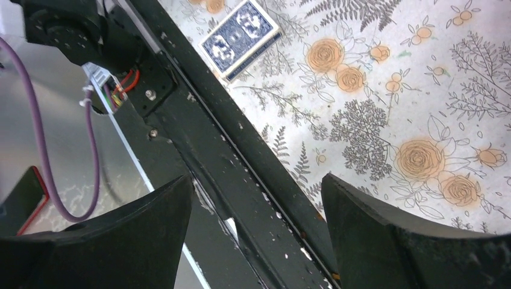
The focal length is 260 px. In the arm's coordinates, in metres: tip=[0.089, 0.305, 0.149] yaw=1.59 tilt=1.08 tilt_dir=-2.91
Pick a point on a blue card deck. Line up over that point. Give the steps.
Blue card deck: pixel (247, 32)
Going straight down, the gripper lands at: (306, 184)
Offset right in the picture ≈ -0.059 m
Offset up in the picture ≈ 0.179 m
Picture right, in the arm's axes = (cos(yaw), sin(yaw)) = (cos(1.59), sin(1.59)) = (-0.019, 1.000)
Picture up, in the arm's axes = (-sin(yaw), cos(yaw)) = (-1.000, -0.019)
Move = offset right × picture right + offset up × picture up = -0.059 × (-0.019, 1.000) + 0.179 × (-1.000, -0.019) = (-0.178, -0.062) m
New position = tip + move = (0.089, 0.305) + (-0.178, -0.062) = (-0.089, 0.243) m
Length of the move = √((-0.178)² + (-0.062)²) = 0.188 m
Already lined up (within 0.02 m)? 0.188 ≥ 0.02, so no
